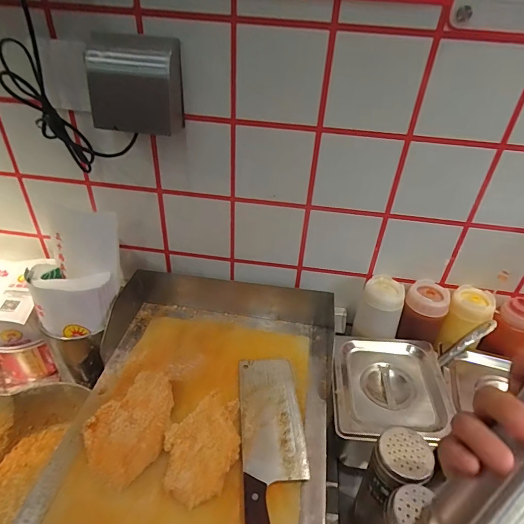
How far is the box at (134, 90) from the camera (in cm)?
48.6
